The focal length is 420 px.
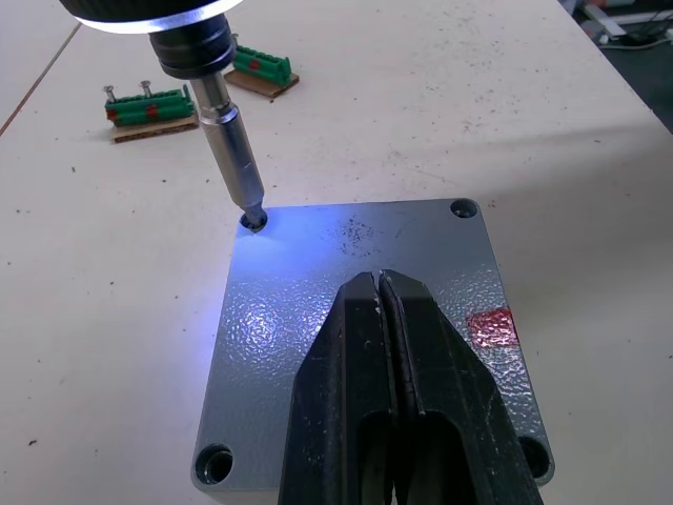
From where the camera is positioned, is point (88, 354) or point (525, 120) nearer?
point (88, 354)

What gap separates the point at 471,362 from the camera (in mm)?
72

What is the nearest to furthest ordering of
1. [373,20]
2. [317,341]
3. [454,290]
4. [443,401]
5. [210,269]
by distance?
[443,401], [317,341], [454,290], [210,269], [373,20]

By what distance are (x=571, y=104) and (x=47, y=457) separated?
290mm

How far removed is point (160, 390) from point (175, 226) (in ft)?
0.255

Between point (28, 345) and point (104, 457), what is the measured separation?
2.35 inches

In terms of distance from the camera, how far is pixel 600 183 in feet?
0.631

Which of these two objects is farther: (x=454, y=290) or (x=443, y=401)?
(x=454, y=290)

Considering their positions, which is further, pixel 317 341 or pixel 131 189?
pixel 131 189

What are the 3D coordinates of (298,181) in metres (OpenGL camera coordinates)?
(-0.019, 0.034, -0.204)

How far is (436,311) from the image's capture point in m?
0.086

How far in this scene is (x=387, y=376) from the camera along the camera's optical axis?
0.218 feet

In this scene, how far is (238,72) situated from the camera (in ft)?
0.880

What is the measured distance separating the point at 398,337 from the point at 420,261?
0.036 metres

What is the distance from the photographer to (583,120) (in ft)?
0.735

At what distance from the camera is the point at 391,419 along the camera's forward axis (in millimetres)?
61

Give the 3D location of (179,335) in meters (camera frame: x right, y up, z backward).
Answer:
(-0.060, -0.032, -0.155)

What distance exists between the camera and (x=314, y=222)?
121 millimetres

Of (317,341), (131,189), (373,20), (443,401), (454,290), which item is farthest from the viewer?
(373,20)

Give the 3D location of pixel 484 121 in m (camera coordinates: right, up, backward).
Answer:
(0.081, 0.071, -0.227)

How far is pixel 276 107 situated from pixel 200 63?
16.9 cm

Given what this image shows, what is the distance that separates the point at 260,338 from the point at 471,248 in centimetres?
6.1

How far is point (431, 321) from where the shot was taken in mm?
81
